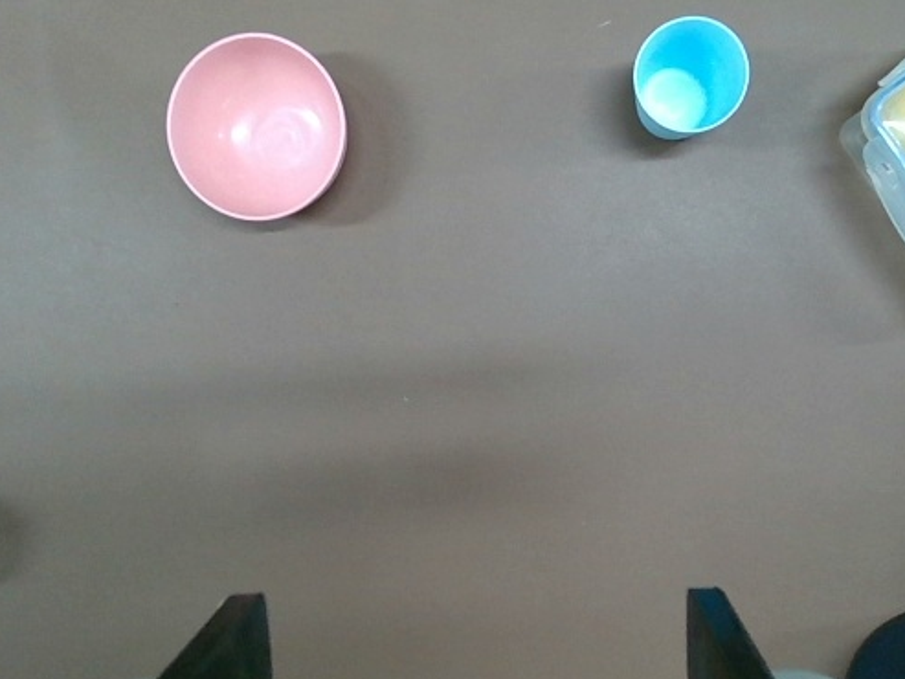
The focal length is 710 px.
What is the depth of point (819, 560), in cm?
57.7
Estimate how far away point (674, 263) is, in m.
0.56
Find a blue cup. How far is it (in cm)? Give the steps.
Position in the image: (692, 70)
Opposite edges: (692, 17), (692, 134)
Apparent size = 134 - 17 = 117 px
True size ≈ 8.9 cm
Depth = focal length × true size / apparent size = 710 × 8.9 / 117 = 54.0 cm
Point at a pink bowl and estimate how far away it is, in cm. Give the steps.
Position in the image: (256, 109)
Opposite edges: (256, 33), (256, 219)
Apparent size = 219 - 33 = 186 px
True size ≈ 13.5 cm
Depth = focal length × true size / apparent size = 710 × 13.5 / 186 = 51.5 cm
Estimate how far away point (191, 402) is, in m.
0.59
